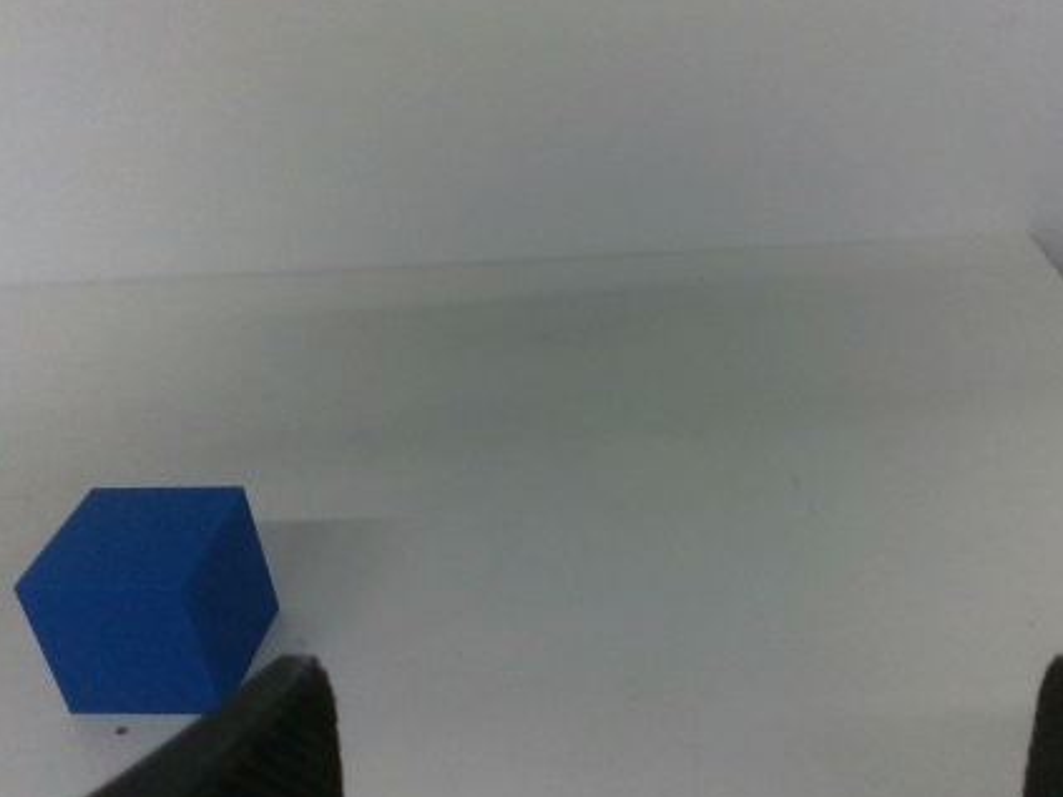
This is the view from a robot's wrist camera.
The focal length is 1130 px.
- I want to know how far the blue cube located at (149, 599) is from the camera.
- 31.6 centimetres
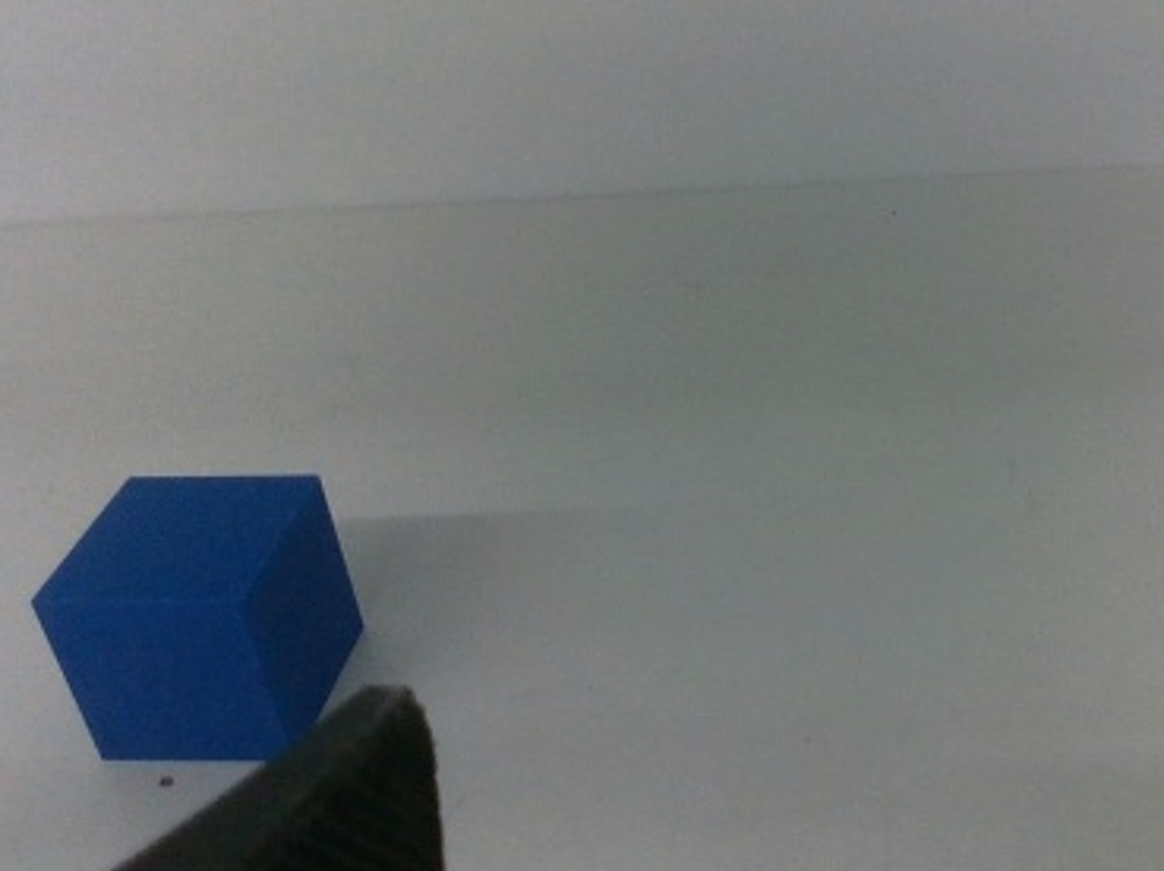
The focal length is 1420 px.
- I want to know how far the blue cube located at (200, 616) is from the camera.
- 31.7 centimetres
